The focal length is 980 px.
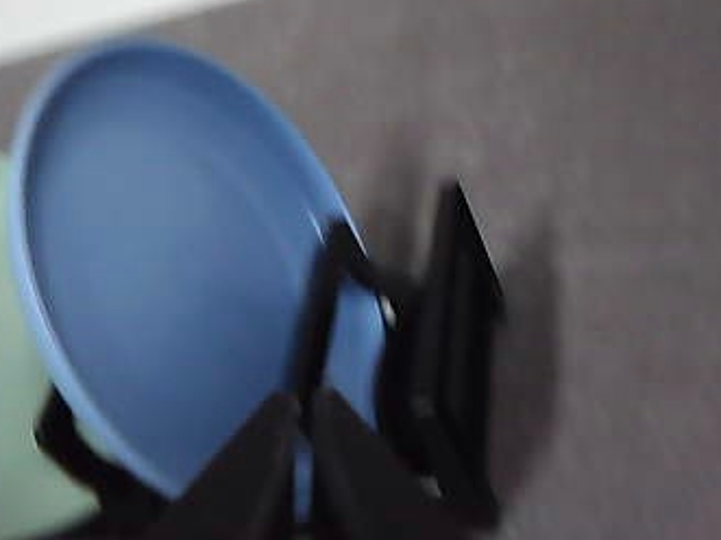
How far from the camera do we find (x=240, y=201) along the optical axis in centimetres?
43.6

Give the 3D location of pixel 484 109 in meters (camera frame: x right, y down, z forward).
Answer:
(0.072, -0.094, 0.572)

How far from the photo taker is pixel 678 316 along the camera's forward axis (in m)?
0.422

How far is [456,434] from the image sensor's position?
353 mm

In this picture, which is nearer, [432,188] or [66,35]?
[432,188]

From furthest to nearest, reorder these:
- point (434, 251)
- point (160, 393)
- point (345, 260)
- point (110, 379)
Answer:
point (345, 260) > point (434, 251) > point (160, 393) > point (110, 379)

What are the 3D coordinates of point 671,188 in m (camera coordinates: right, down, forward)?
(0.147, -0.039, 0.476)

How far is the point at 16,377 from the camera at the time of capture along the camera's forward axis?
46.0 centimetres

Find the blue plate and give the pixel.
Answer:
(162,244)

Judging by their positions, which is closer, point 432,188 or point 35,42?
point 432,188

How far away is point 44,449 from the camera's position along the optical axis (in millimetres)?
392

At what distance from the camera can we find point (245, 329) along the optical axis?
0.414 meters

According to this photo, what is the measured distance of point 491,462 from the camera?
40.5cm

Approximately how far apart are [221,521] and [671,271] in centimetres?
38.2

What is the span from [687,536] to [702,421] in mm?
48

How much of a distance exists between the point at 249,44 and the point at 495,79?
0.749ft

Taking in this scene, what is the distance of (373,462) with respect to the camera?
4.00 inches

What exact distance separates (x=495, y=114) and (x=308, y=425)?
277 mm
